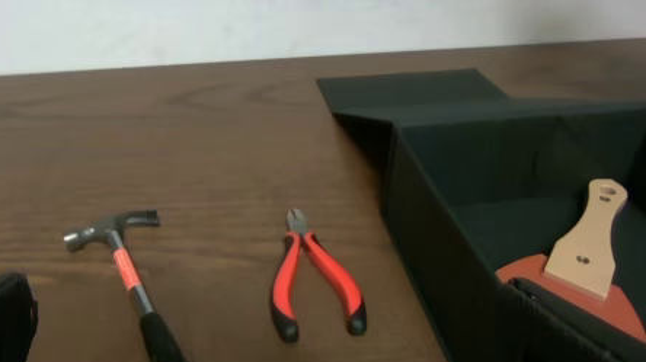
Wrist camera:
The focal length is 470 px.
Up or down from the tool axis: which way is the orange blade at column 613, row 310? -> down
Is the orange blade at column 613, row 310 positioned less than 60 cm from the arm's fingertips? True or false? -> true
